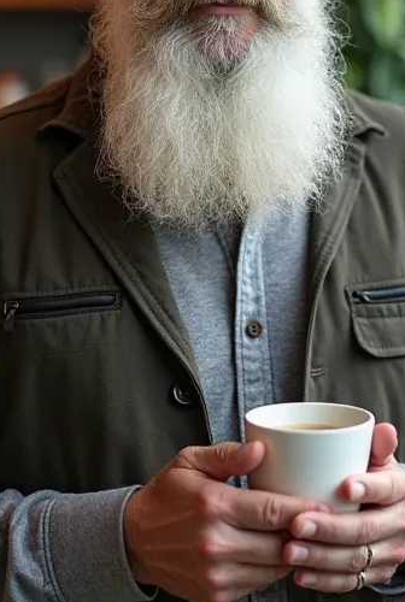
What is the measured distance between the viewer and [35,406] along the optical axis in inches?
54.2

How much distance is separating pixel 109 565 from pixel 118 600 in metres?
0.04

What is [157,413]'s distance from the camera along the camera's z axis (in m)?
1.38

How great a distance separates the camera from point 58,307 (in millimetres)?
1382

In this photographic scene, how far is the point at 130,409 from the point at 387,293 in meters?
0.32

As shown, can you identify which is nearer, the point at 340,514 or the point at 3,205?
the point at 340,514

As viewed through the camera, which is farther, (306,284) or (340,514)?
(306,284)

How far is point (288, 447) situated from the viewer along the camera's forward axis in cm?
113

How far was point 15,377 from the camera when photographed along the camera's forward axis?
1378 mm

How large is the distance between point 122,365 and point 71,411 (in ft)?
0.22

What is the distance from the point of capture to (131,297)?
4.54 feet

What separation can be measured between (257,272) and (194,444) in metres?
0.20

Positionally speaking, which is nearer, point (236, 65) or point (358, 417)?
point (358, 417)

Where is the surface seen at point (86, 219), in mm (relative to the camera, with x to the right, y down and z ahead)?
(-122, -85, 1429)

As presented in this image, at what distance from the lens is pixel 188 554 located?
1.20 m

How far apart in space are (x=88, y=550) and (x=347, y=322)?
37 cm

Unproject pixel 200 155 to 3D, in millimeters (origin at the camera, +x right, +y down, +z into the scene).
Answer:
(-2, -158, 1479)

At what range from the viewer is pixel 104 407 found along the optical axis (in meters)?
1.37

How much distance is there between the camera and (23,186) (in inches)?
56.2

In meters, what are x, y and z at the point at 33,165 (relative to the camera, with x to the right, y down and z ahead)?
(-0.18, -0.14, 1.45)

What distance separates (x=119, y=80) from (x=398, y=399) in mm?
462
